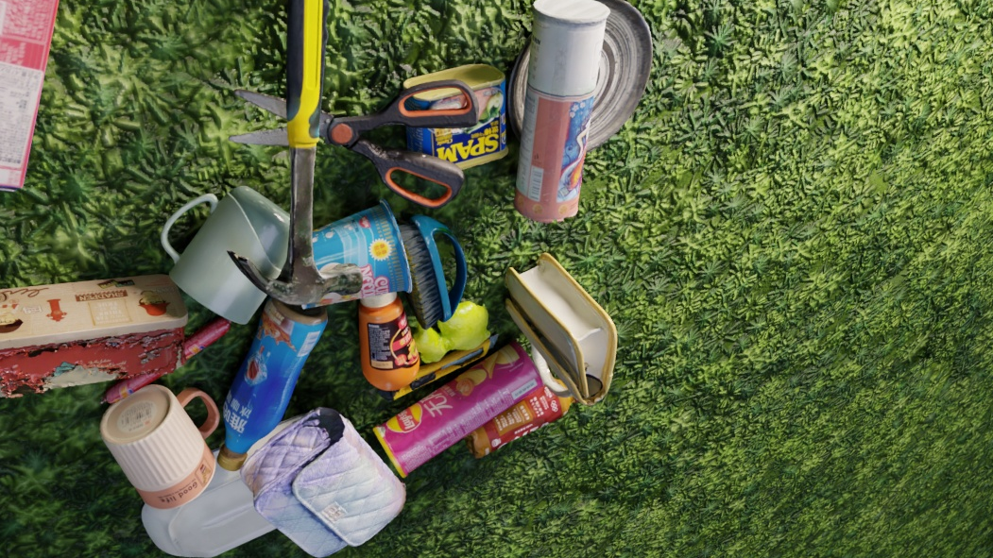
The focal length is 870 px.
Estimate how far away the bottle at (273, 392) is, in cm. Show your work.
Edge pixels: (298, 308), (229, 470)
True size ≈ 18.7 cm
Apparent size = √((298 - 229)² + (470 - 308)²) = 176 px
Depth = focal length · true size / apparent size = 870 · 18.7 / 176 = 92.4 cm
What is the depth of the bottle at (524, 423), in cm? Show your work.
Edge pixels: (469, 447), (570, 397)
True size ≈ 14.9 cm
Apparent size = √((570 - 469)² + (447 - 397)²) = 113 px
Depth = focal length · true size / apparent size = 870 · 14.9 / 113 = 114.7 cm
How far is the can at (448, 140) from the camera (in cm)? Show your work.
Edge pixels: (464, 65), (464, 169)
True size ≈ 10.2 cm
Apparent size = 169 - 65 = 104 px
Depth = focal length · true size / apparent size = 870 · 10.2 / 104 = 85.3 cm
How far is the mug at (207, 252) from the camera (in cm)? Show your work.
Edge pixels: (260, 193), (190, 297)
True size ≈ 11.4 cm
Apparent size = √((260 - 190)² + (297 - 193)²) = 125 px
Depth = focal length · true size / apparent size = 870 · 11.4 / 125 = 79.3 cm
